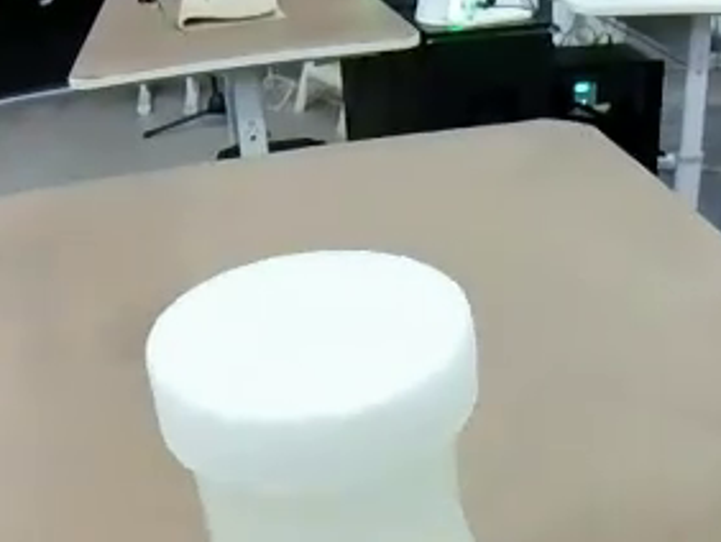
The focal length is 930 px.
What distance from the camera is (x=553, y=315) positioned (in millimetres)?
469

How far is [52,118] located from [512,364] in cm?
380.3

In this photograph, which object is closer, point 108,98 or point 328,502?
point 328,502

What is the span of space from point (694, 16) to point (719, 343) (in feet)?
4.863

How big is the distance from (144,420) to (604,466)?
0.682 ft

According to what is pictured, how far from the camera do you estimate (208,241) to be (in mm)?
583

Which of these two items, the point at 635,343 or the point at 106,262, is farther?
the point at 106,262

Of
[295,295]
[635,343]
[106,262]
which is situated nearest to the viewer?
[295,295]

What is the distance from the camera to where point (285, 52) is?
4.926 ft

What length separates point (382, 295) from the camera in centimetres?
14.9

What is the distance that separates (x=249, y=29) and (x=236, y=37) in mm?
58

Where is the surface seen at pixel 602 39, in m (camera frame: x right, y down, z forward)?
(0.668, -0.656, 2.482)

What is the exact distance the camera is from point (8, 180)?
3.282 meters

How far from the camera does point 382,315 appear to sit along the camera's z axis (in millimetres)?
144

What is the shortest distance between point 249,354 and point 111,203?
1.815ft

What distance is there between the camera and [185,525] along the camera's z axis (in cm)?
35.0

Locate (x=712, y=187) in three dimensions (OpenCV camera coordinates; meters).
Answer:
(1.093, -0.272, 2.744)

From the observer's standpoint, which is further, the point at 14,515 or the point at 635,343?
the point at 635,343

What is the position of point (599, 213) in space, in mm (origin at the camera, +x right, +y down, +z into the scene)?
(152, -38, 578)

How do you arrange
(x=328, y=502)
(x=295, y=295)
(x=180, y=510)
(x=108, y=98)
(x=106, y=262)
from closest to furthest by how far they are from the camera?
(x=328, y=502)
(x=295, y=295)
(x=180, y=510)
(x=106, y=262)
(x=108, y=98)

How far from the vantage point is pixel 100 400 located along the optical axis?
435mm

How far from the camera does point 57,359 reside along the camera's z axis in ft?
1.552

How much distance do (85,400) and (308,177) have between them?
0.929 feet
